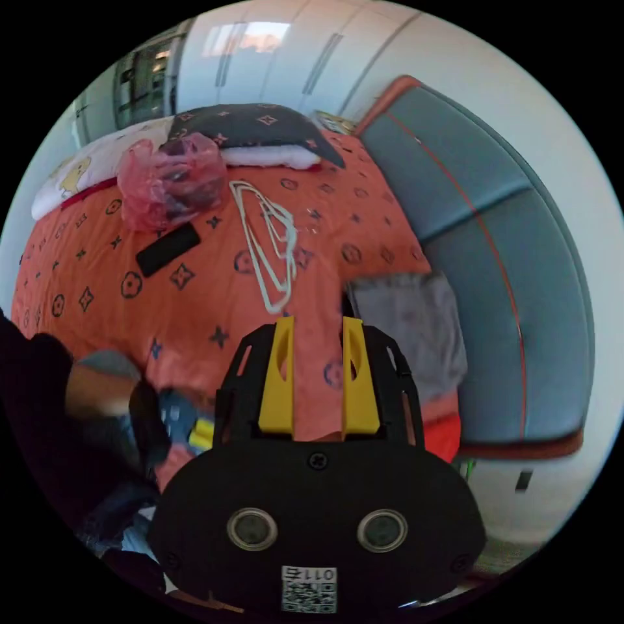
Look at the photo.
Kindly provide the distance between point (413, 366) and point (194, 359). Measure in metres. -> 0.501 meters
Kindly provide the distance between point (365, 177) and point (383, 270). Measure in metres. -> 0.555 meters
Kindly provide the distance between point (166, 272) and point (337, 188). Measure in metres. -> 0.667 meters
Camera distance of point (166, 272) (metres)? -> 0.357 meters
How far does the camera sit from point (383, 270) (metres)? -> 0.575 meters
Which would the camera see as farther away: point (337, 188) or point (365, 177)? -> point (365, 177)
